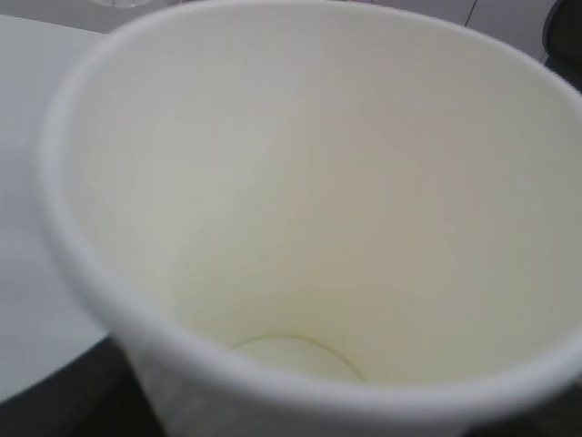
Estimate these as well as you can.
For this image, determine the depth of the point at (44, 361). Measure in metres. Leave out the unit.

0.198

How far off is the point at (26, 279) from whoever took this picture? Measure in metres. Leave out the unit.

0.229

Camera-to-point at (15, 311) range? Measure in metres. Leave out the unit.

0.214

How far back from the lens is the point at (14, 36)? Measure in metres. Leave out the unit.

0.439

Depth of the point at (18, 363) from the viewer? Measure in metres. Leave out the unit.

0.196

In this picture, how far from the camera is the point at (45, 357)? Measure in metres. Leave out the unit.

0.200

